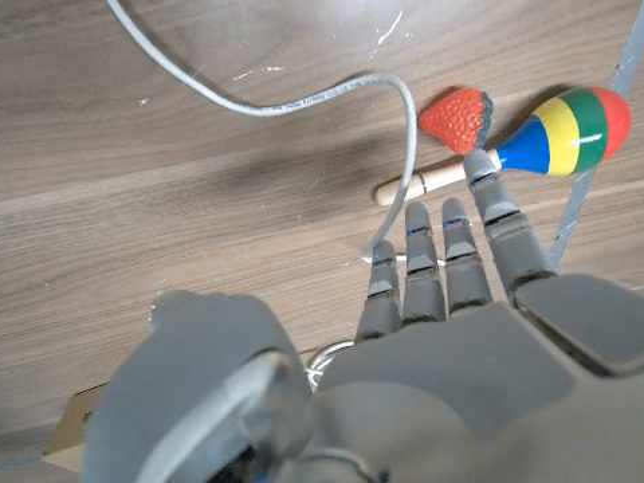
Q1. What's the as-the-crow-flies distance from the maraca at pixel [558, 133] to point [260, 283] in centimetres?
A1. Best guess: 28.8 cm.

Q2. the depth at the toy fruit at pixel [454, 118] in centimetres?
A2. Maybe 20.6 cm.

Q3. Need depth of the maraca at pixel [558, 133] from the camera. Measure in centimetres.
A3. Close to 19.9 cm.

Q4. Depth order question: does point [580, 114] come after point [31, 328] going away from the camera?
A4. No.

